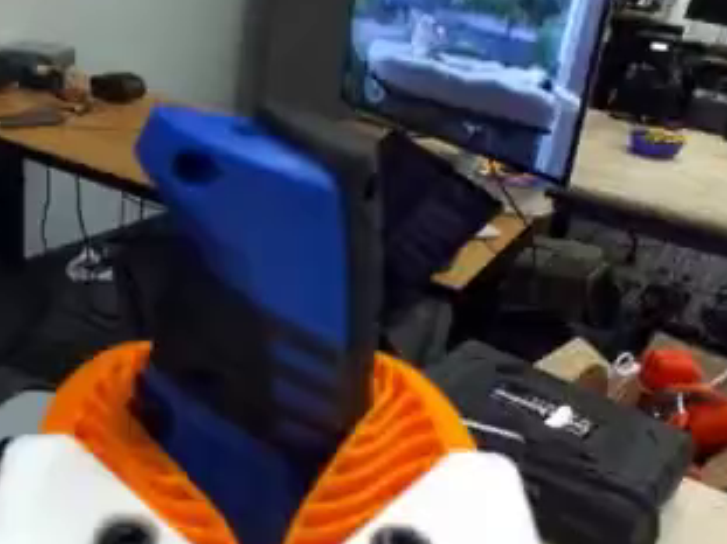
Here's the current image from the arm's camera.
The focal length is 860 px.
The spot at pixel (580, 26) has a depth from the camera of 129 centimetres.
Compared with the spot at pixel (78, 171), the spot at pixel (99, 234) is farther from the lens by 130 centimetres.
Along the camera's viewing axis, the spot at pixel (674, 3) is 497 centimetres out.
The spot at pixel (725, 164) has a depth from the camera of 239 centimetres.
Comparing the spot at pixel (639, 99) with the spot at pixel (358, 85), the object at greater depth is the spot at pixel (639, 99).
